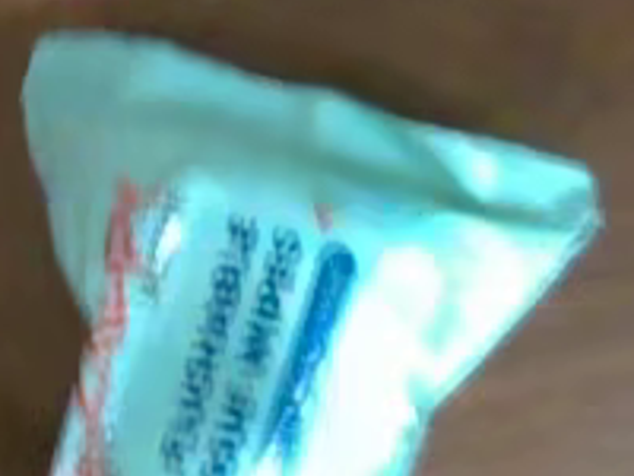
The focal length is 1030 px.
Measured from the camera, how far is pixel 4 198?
17.6 centimetres

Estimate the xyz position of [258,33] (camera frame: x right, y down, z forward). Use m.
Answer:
(-0.010, -0.033, 0.175)

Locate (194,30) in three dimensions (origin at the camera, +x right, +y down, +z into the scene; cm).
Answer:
(-2.0, -3.4, 17.5)

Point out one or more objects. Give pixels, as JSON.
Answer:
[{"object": "mint-green packet", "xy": [248, 461]}]

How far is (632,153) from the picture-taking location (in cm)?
17.6

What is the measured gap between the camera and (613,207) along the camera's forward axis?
17.6cm

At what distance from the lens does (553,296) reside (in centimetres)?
17.7

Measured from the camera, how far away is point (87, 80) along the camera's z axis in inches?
6.22

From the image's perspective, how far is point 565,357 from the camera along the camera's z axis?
177 millimetres

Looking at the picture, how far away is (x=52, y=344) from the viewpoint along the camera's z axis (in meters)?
0.18

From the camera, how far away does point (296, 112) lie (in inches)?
6.01
